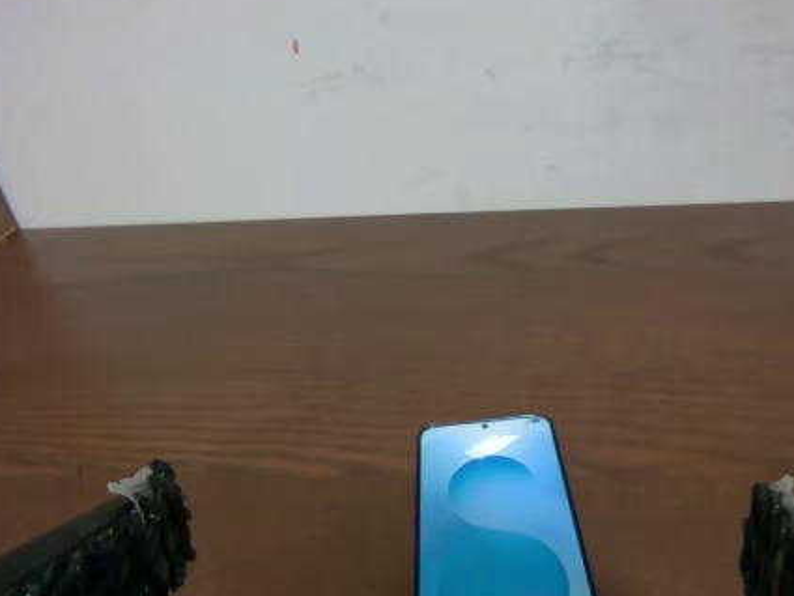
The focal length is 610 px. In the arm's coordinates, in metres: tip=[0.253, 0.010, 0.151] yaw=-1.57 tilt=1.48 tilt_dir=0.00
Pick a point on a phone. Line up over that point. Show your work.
Phone: at (505, 587)
Where the gripper would land: below the image
Error right in the image: about 0.005 m
Error up in the image: about 0.088 m
Image right, in the arm's axes = (cos(yaw), sin(yaw)) = (cos(-1.57), sin(-1.57)) = (0.001, -1.000)
Image up, in the arm's axes = (-sin(yaw), cos(yaw)) = (1.000, 0.001)
Move = error right * image right + error up * image up = 0.005 * (0.001, -1.000) + 0.088 * (1.000, 0.001) = (0.088, -0.005) m
Goal = tip + move = (0.253, 0.010) + (0.088, -0.005) = (0.341, 0.005) m
Distance to move = sqrt(0.088^2 + (-0.005)^2) = 0.088 m
Lined up to begin with (within 0.02 m)? 0.088 >= 0.02, so no
